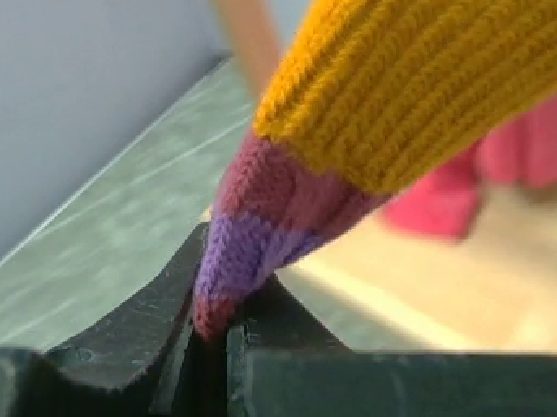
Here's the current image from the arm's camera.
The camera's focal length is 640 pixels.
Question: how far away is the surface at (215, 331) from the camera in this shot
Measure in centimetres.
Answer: That's 8.8 centimetres.

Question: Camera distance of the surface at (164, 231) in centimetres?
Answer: About 72.0 centimetres.

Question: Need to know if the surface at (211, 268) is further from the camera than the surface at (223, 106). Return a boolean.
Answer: false

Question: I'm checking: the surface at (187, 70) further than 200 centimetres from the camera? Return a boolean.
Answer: false

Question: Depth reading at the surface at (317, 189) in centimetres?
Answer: Roughly 8.9 centimetres.

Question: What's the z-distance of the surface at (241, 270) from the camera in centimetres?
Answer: I'd estimate 9.5 centimetres.

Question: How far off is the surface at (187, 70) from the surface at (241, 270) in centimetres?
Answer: The distance is about 86.6 centimetres.

